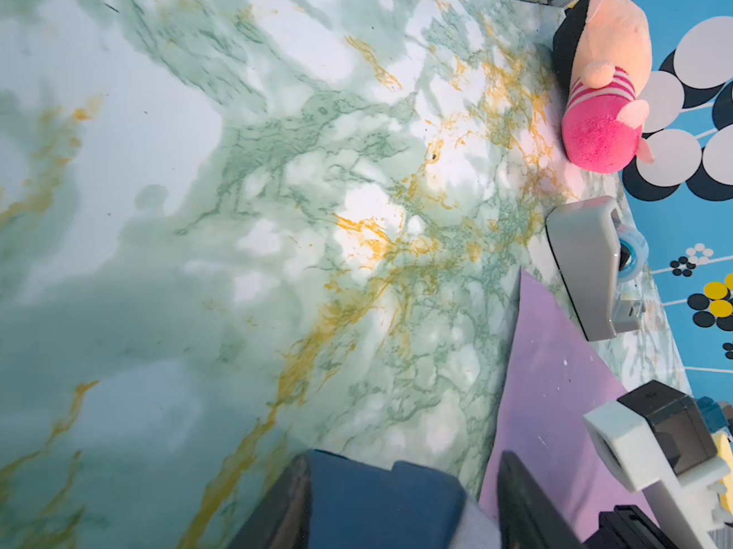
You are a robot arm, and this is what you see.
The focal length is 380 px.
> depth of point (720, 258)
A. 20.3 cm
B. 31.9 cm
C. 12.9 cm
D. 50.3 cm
D
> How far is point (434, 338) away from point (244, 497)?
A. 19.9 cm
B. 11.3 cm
B
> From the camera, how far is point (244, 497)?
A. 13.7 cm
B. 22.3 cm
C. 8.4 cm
A
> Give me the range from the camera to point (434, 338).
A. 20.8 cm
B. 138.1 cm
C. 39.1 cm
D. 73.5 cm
A
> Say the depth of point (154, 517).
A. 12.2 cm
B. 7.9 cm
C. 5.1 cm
A
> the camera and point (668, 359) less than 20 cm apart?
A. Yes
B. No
B
